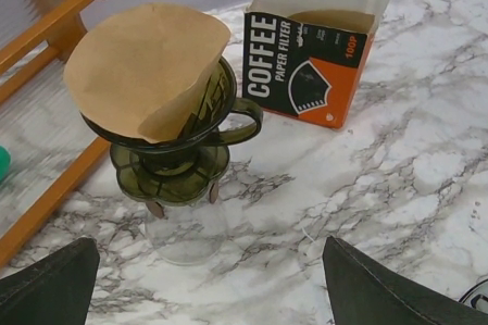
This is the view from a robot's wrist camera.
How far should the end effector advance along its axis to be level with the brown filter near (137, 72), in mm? 156 millimeters
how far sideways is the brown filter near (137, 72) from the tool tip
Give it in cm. left by 5.3 centimeters
